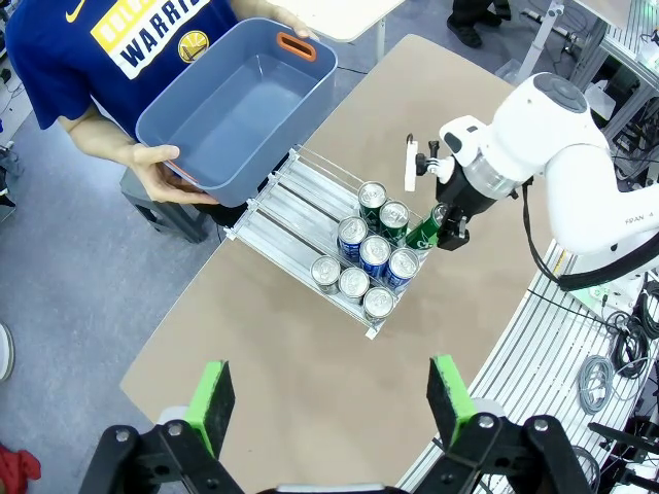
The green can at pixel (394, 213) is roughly 4.8 cm across.
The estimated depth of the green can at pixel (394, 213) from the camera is 62.5 cm.
